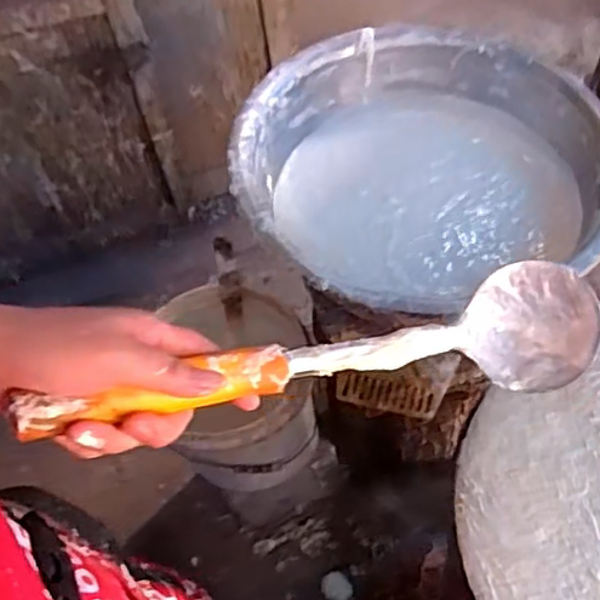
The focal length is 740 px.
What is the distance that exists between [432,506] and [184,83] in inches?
40.34

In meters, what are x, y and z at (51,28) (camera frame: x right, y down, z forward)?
(-0.423, -0.469, 1.490)

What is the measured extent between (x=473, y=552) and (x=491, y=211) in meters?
0.612

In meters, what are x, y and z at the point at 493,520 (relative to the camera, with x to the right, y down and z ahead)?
(0.143, 0.163, 0.517)

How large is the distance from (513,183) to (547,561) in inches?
26.12

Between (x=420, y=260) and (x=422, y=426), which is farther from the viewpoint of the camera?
(x=422, y=426)

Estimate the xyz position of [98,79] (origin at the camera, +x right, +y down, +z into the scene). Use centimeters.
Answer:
(-37.1, -41.4, 158.9)

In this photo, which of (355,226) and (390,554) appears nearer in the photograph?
(355,226)

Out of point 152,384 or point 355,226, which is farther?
point 355,226

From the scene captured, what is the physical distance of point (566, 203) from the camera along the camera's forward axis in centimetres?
98.7

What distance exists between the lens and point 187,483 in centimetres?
149.6

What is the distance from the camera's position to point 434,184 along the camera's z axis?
1054 mm

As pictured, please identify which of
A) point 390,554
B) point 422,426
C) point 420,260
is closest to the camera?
point 420,260

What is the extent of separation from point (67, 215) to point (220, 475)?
0.876m

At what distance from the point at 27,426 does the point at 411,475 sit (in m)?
1.088

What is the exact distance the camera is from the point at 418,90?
1165 mm

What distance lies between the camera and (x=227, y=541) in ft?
4.606

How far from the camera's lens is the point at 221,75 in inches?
67.01

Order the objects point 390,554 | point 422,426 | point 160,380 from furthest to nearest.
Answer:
point 390,554 → point 422,426 → point 160,380

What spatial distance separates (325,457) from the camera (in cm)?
128.4

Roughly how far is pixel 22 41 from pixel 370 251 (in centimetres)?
85.5

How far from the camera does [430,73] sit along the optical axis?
1153 mm

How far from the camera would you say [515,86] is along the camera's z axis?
43.58 inches
